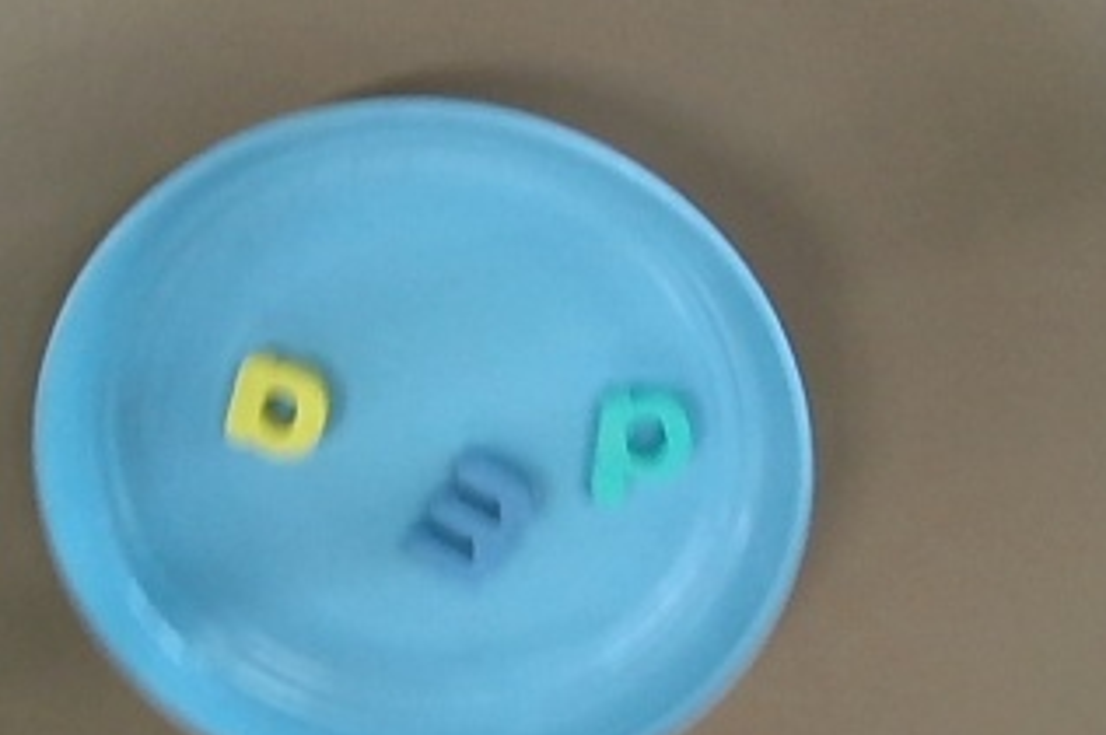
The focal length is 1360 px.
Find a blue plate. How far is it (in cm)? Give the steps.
Position in the image: (425, 460)
Edges: (36, 453), (810, 453)
Span in pixels = 810 − 36 = 774 px
Physical span ≈ 19.7 cm
Distance = focal length × physical span / span in pixels = 1360 × 19.7 / 774 = 34.6 cm
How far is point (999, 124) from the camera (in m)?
0.33
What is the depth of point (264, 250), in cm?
34.1
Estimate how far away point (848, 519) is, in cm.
37.0
